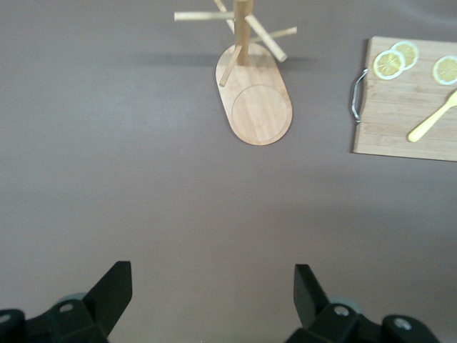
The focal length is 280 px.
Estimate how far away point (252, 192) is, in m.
0.624
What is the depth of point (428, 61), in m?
0.565
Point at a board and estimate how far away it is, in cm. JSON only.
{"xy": [397, 103], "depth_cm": 57.7}
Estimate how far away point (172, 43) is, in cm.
58.6
